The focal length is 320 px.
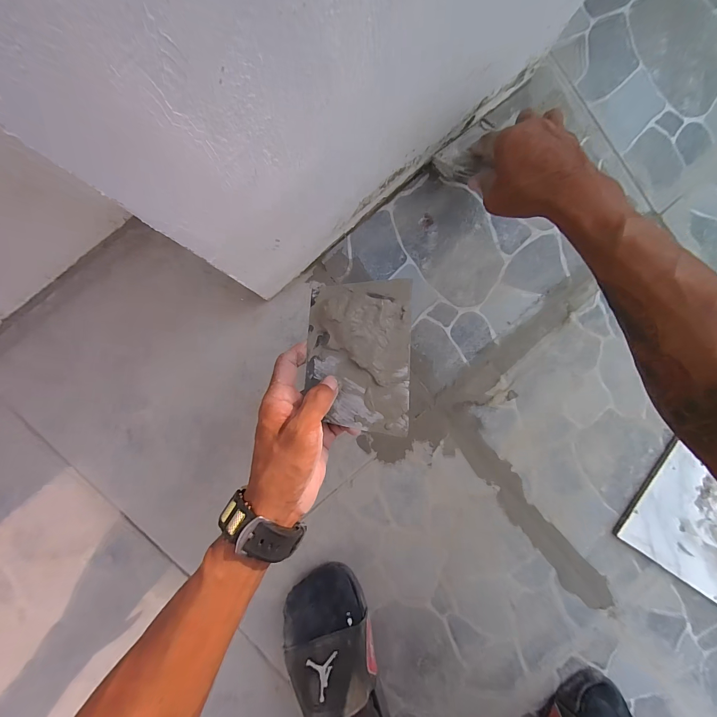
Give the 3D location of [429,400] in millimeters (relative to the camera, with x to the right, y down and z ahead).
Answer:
(96, 58, 435)

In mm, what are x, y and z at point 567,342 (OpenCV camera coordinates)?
(288, -22, 442)

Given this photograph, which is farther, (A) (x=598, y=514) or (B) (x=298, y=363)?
(A) (x=598, y=514)

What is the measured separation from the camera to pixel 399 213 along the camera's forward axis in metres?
0.413

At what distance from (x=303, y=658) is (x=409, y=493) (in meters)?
0.226

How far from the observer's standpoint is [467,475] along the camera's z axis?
0.443 metres

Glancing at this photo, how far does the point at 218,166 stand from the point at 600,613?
26.99 inches

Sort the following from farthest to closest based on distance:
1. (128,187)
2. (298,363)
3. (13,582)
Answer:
(13,582) → (298,363) → (128,187)

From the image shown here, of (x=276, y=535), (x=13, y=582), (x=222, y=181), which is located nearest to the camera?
(x=222, y=181)

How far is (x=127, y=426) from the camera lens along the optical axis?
1.304 feet

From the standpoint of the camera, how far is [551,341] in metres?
0.440

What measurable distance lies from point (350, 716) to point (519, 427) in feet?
1.256

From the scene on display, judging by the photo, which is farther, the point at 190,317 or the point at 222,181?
the point at 190,317

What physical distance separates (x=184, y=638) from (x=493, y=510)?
1.256ft

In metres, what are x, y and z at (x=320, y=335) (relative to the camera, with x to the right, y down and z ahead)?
(-0.035, -0.021, 0.294)

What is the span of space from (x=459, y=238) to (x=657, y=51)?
350mm

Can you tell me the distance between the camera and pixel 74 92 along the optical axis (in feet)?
0.315

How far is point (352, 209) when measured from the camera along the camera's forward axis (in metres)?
0.348

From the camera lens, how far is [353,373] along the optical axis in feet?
0.933

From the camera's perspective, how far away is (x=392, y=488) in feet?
1.437

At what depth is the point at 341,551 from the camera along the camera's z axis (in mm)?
426

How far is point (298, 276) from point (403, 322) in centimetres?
18.1

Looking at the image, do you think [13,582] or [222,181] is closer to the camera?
[222,181]
